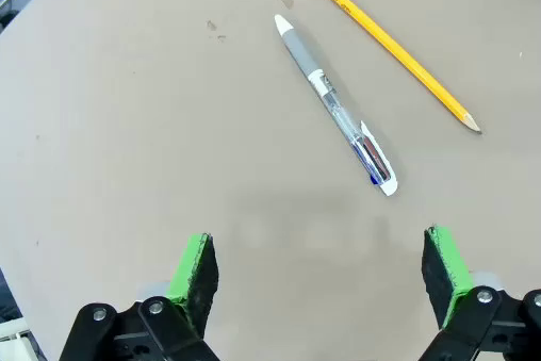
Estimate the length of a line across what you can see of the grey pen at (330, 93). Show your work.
Physical size ≈ 14.0 cm
Endpoints: (281, 16), (393, 191)
Size in pixels = √((393 − 281)² + (191 − 16)²) = 208 px
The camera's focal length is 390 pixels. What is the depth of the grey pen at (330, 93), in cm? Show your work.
Distance from the camera = focal length × physical size / size in pixels = 390 × 14.0 / 208 = 26.2 cm
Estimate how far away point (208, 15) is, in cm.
27.4
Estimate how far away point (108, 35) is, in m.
0.286
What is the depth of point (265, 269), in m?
0.244
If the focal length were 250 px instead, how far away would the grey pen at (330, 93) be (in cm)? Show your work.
Distance from the camera = focal length × physical size / size in pixels = 250 × 14.0 / 208 = 16.8 cm
